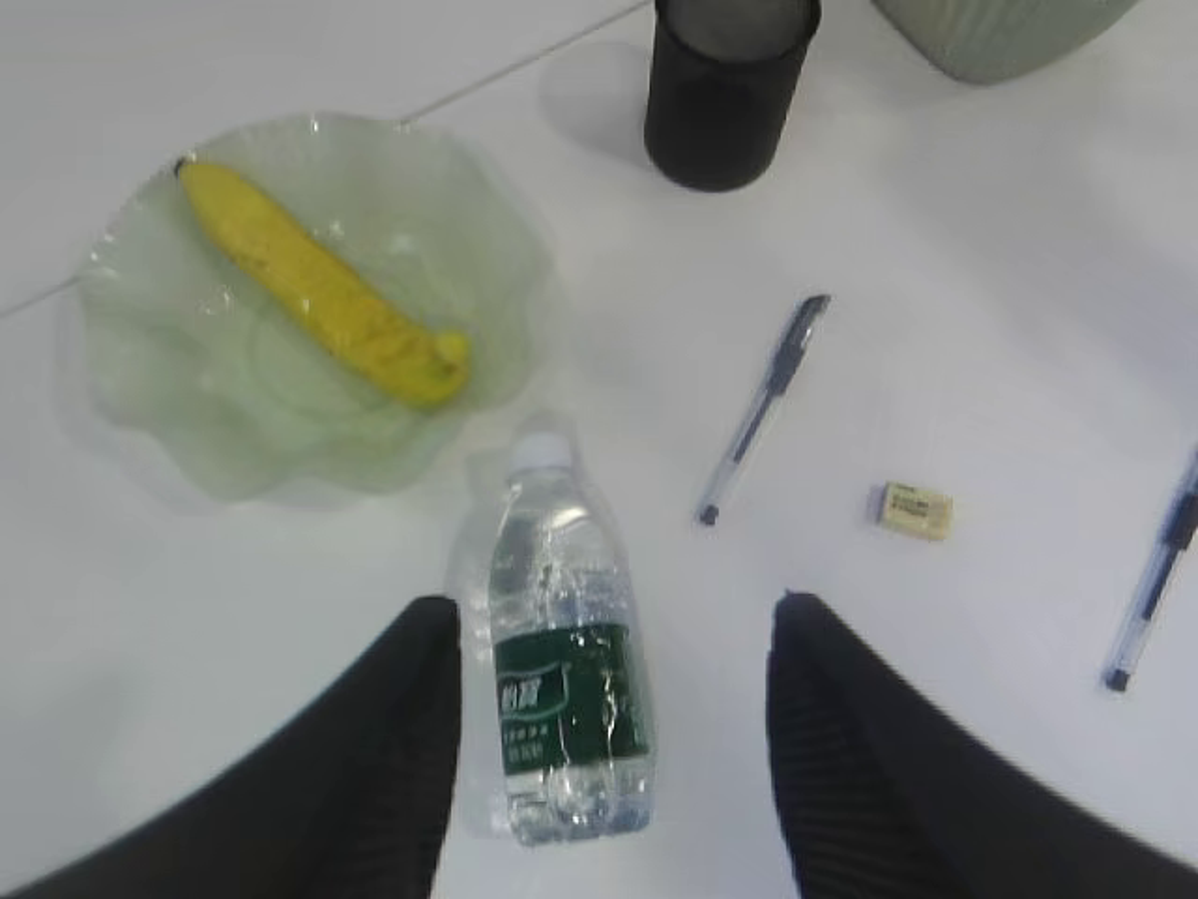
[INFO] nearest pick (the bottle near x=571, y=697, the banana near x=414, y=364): The bottle
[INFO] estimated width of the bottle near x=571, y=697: 0.06 m
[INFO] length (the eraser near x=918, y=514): 0.03 m
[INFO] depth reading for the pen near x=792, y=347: 0.50 m
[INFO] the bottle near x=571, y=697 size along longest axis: 0.18 m
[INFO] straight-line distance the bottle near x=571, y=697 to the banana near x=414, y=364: 0.17 m
